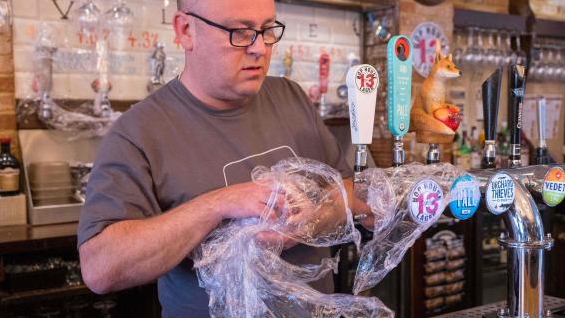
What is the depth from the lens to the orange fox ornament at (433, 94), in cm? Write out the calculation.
Edges: (438, 44), (438, 144)
Real size parallel to the image plane ≈ 20.4 cm
Size in pixels = 144 - 44 = 100 px
Focal length ≈ 640 px
Distance = focal length * real size / size in pixels = 640 * 20.4 / 100 = 130.6 cm
